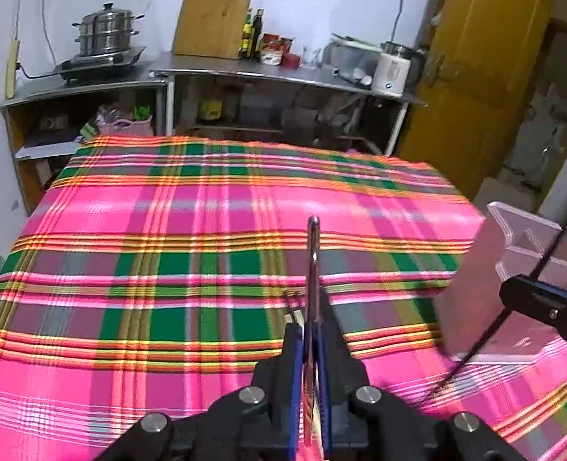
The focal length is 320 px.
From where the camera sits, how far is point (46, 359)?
0.674ft

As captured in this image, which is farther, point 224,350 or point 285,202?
point 285,202

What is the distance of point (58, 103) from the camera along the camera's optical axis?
1.027 meters

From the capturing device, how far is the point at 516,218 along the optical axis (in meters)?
0.271

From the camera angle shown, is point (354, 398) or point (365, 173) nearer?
point (354, 398)

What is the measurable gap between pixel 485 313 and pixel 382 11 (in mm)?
1730

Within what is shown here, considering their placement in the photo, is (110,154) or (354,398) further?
(110,154)

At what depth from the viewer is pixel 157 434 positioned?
2.44 inches

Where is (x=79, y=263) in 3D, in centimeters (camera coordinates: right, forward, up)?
(-22.5, 29.7, -3.2)

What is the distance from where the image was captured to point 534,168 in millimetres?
2974

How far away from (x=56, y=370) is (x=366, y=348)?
28.5 cm

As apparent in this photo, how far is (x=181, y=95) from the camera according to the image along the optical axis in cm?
132.4

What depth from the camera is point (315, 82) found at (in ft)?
3.775

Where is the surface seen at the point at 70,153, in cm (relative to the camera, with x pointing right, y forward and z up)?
(-87.7, 106.8, 32.4)

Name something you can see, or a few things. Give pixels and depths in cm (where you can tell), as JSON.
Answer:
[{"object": "steel counter", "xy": [261, 70], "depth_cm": 117.6}, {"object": "thin metal chopstick", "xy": [312, 256]}, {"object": "plaid tablecloth", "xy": [157, 308], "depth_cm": 27.8}, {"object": "yellow door", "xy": [483, 65], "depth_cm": 129.2}]

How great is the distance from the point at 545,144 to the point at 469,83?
261.3 centimetres

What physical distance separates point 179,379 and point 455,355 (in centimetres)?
26.8

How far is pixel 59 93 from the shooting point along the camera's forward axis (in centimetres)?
88.3
